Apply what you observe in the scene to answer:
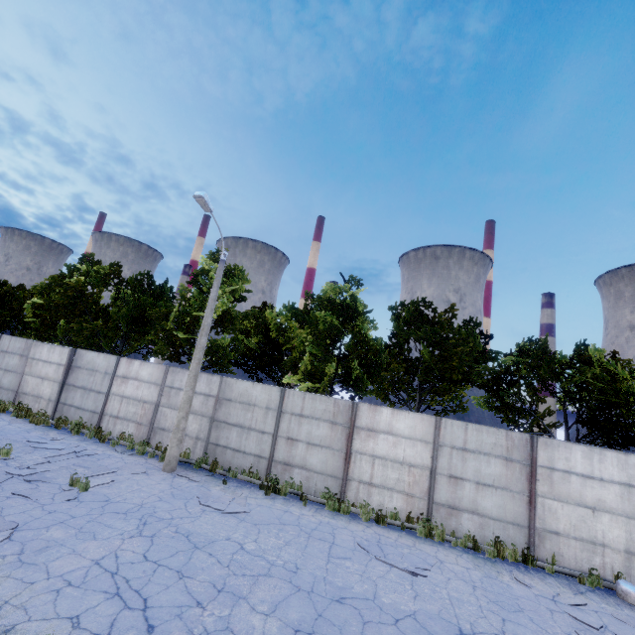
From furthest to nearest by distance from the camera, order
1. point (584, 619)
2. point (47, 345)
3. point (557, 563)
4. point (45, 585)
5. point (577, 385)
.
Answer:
point (47, 345) > point (577, 385) > point (557, 563) > point (584, 619) > point (45, 585)

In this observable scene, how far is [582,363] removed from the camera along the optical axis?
15.4 metres

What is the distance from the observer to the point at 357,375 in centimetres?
1605

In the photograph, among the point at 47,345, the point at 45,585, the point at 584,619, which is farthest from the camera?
the point at 47,345

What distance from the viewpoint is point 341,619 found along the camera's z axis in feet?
19.1

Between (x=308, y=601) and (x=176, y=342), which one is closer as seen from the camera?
(x=308, y=601)

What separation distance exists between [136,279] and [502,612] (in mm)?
21937

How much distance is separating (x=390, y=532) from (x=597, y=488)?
6568 mm

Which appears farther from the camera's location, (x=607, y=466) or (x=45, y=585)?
(x=607, y=466)

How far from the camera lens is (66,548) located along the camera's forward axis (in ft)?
21.1

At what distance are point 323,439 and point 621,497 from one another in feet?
30.9

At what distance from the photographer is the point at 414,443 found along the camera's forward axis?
37.9 ft

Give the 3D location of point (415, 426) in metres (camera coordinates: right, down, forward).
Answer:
(3.59, 3.99, 11.67)

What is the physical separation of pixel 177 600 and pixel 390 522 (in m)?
7.34

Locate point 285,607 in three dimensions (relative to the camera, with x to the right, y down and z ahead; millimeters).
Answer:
(-595, 5359, 5863)

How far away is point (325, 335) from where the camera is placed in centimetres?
1686

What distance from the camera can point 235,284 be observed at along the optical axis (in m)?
19.9

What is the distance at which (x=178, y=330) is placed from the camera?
17984mm

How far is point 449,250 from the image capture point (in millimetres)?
79438

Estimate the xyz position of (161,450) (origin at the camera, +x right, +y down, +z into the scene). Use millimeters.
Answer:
(-6944, 5930, 14109)

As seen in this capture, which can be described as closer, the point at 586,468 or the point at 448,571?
the point at 448,571

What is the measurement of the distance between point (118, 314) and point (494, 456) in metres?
19.7

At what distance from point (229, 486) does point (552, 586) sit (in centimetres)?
996
